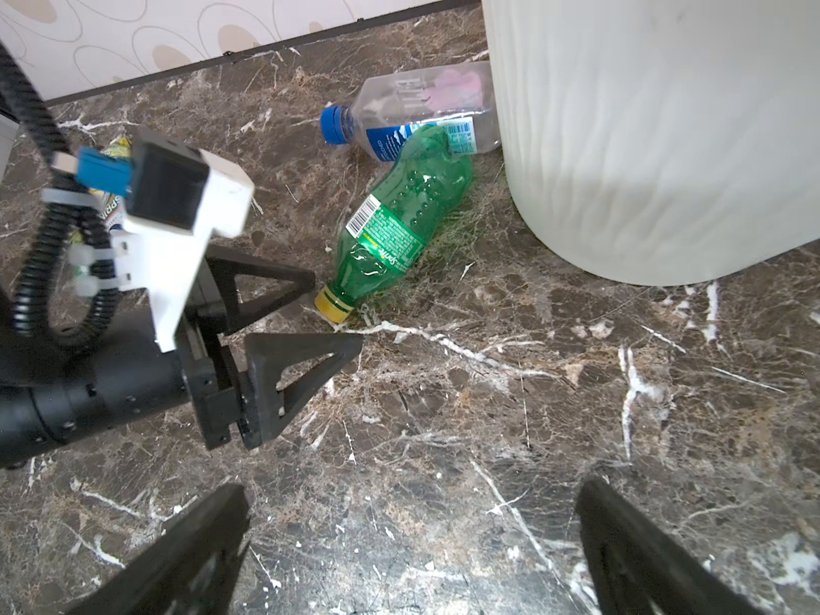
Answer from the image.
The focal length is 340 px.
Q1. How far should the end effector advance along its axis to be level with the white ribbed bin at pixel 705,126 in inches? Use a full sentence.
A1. In the pointing direction, the distance still to close between the jaws and the white ribbed bin at pixel 705,126 is 2.0 inches.

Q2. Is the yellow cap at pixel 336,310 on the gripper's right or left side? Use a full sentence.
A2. To center on the yellow cap at pixel 336,310, the arm must translate left.

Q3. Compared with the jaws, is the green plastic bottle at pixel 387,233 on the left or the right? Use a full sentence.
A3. In the photo, the green plastic bottle at pixel 387,233 is found to the left of the gripper.

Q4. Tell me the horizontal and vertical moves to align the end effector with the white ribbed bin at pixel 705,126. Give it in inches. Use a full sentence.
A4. Lining up the fingers on the white ribbed bin at pixel 705,126 means moving them 3.5 inches right and 3.4 inches up.

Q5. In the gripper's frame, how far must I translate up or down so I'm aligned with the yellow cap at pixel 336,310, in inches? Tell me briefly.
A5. The gripper should go 1.8 inches down.

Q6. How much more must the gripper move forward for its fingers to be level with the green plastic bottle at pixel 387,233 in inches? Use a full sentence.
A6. Counting only the direction the gripper points, the green plastic bottle at pixel 387,233 is ahead of the jaw tips by 7.4 inches.

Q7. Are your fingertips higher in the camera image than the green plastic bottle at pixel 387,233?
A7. No.

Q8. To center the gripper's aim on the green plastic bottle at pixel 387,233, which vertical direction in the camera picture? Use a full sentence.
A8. To point right at the green plastic bottle at pixel 387,233, the image-frame shift for the gripper is up.

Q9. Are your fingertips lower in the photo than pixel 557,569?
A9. No.

